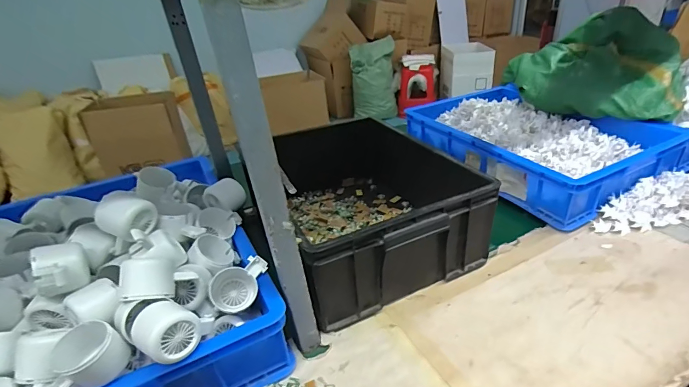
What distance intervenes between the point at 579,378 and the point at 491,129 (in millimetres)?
664

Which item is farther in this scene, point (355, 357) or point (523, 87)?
point (523, 87)

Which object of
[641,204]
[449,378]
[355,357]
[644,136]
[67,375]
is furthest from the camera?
[644,136]

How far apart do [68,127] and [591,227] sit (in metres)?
2.631

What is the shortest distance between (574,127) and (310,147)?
711mm

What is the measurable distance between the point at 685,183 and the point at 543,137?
0.318m

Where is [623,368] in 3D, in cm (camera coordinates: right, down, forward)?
(38.0, 23.7, 48.1)

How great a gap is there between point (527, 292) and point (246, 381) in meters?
0.458

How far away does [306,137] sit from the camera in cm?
90.9

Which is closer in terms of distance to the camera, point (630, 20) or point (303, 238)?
point (303, 238)

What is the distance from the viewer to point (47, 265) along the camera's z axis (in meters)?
0.459

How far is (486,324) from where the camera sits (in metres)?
0.569

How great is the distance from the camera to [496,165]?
882mm

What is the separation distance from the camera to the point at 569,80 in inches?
39.45

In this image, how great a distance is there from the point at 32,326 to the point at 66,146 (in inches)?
88.45

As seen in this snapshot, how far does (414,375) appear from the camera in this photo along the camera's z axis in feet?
1.677

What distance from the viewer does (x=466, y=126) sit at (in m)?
1.047

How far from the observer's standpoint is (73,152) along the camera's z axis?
2.422 m

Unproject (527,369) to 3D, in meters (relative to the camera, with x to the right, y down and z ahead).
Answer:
(0.252, 0.243, 0.499)

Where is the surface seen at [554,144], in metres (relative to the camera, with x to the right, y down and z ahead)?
(0.520, -0.119, 0.920)

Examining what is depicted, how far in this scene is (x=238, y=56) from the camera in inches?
14.46

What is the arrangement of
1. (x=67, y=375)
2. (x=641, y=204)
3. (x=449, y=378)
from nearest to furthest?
1. (x=67, y=375)
2. (x=449, y=378)
3. (x=641, y=204)

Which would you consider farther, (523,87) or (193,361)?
(523,87)
